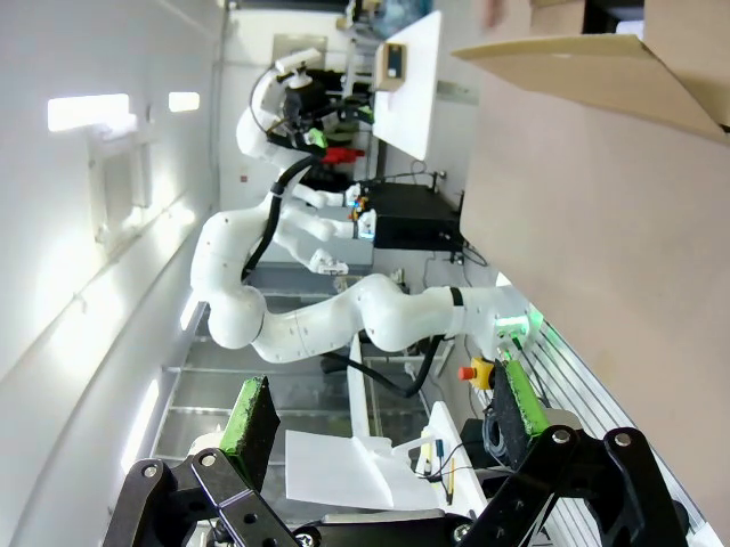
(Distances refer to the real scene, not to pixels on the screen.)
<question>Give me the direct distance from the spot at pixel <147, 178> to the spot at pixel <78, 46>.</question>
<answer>approximately 1.34 meters</answer>
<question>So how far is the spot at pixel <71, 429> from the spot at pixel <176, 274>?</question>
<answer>approximately 2.25 meters</answer>
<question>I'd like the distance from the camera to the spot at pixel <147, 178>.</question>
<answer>approximately 2.96 meters</answer>
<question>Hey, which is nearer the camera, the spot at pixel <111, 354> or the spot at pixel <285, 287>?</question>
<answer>the spot at pixel <111, 354></answer>
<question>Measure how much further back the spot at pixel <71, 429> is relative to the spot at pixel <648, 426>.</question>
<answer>approximately 1.65 meters</answer>
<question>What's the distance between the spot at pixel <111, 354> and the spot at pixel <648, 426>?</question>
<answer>approximately 3.19 meters</answer>
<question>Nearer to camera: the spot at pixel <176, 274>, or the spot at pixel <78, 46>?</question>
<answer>the spot at pixel <78, 46></answer>
